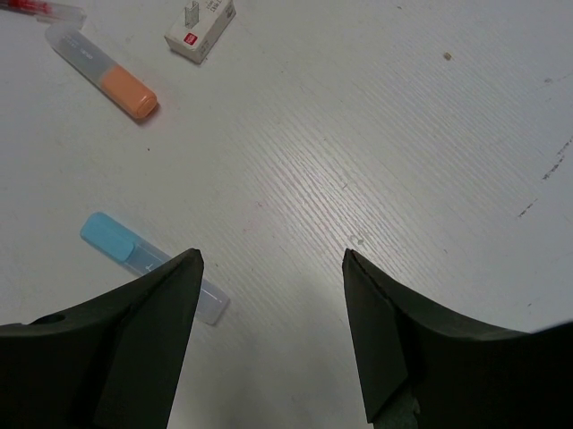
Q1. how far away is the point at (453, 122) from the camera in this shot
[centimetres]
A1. 25.2

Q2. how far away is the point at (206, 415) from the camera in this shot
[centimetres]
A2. 22.9

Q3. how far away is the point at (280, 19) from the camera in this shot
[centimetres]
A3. 27.9

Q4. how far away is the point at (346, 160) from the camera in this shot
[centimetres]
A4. 25.3

